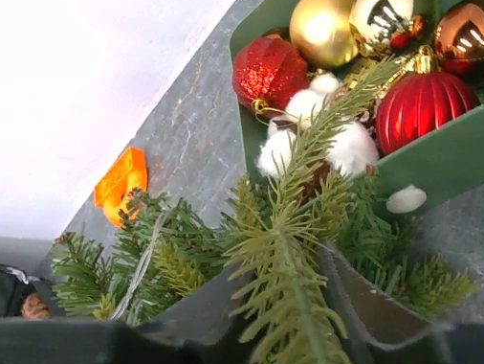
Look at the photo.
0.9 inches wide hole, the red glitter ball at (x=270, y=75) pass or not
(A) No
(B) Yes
A
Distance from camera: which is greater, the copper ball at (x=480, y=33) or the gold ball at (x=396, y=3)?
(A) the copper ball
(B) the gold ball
B
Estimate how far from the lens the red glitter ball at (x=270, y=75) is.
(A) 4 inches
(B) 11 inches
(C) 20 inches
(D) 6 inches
B
